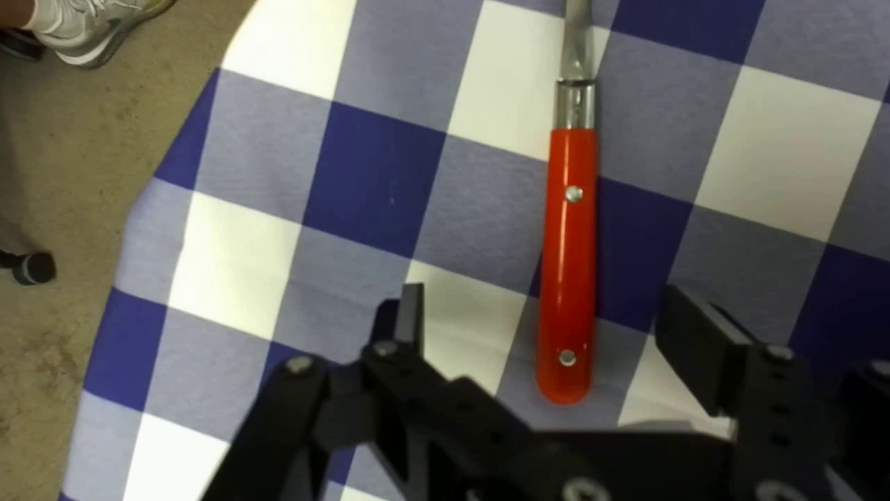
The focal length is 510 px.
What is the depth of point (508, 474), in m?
0.079
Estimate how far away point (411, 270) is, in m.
0.174
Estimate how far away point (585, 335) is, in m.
0.157
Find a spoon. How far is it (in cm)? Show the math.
Position in the image: (571, 209)
Edges: (545, 201), (596, 203)
Size in pixels = √((596 - 545)² + (203 - 201)²) = 51 px
True size ≈ 1.5 cm
Depth = focal length × true size / size in pixels = 510 × 1.5 / 51 = 15.0 cm
